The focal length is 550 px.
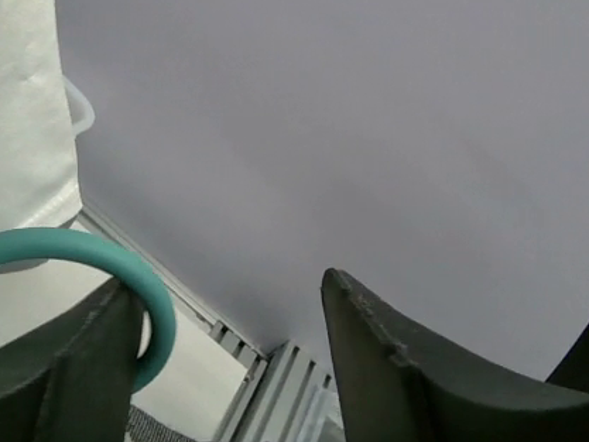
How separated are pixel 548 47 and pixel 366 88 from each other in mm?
163

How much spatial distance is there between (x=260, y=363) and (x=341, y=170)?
0.949ft

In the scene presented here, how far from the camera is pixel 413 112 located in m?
0.557

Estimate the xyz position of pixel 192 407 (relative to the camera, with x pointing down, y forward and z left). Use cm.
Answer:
(21.0, 61.6, 11.5)

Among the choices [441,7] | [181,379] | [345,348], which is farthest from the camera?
[181,379]

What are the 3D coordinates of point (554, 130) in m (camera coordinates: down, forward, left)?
(-0.084, 0.528, -0.239)

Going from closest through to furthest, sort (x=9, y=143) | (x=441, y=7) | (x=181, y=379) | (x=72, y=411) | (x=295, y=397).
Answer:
1. (x=72, y=411)
2. (x=9, y=143)
3. (x=441, y=7)
4. (x=181, y=379)
5. (x=295, y=397)

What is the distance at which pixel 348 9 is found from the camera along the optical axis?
52.8cm

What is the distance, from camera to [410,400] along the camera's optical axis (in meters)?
0.082

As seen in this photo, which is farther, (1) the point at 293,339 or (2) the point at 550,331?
(1) the point at 293,339

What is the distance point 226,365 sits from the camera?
0.681m

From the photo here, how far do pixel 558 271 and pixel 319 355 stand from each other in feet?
1.034

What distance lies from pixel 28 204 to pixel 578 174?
491 mm

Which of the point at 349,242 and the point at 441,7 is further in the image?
the point at 349,242

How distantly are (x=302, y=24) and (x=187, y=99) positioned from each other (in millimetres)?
162

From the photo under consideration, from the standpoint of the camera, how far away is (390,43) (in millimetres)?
532

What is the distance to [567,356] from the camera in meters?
0.234

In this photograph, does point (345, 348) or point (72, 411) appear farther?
point (345, 348)

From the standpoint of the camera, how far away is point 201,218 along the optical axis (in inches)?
27.49

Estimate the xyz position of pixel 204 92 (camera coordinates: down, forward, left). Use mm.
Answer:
(-145, 613, 102)

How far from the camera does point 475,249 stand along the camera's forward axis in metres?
0.610

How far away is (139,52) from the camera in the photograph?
613 millimetres

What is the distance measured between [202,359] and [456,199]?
346 millimetres
